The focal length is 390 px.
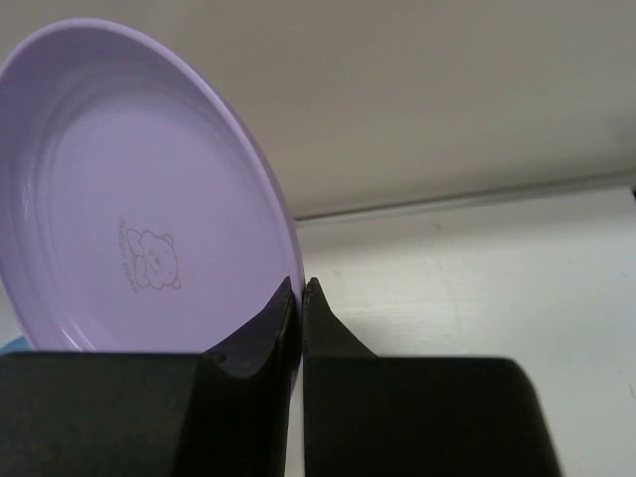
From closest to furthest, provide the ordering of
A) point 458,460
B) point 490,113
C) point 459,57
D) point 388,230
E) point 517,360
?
point 458,460
point 459,57
point 490,113
point 517,360
point 388,230

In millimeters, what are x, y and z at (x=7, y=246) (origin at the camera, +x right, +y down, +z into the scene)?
(-171, 1, 211)

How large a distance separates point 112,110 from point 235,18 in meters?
0.13

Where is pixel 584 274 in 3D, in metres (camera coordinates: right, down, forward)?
(0.290, 0.033, 0.419)

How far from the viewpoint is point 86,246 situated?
0.678ft

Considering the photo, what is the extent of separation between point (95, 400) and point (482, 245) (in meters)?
0.48

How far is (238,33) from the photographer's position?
0.27m

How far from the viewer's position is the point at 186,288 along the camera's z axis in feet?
0.61

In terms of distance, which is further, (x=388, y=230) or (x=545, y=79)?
(x=388, y=230)

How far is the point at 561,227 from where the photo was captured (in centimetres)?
44.6

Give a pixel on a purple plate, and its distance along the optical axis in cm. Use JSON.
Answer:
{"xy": [130, 209], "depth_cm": 18.7}

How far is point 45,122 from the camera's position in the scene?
187 millimetres

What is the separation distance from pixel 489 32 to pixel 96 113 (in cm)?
25.7

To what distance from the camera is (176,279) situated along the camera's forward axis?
7.32 inches

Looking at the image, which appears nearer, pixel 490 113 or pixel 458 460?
pixel 458 460

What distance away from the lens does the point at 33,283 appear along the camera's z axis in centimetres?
21.8

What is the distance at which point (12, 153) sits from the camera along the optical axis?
19.5cm
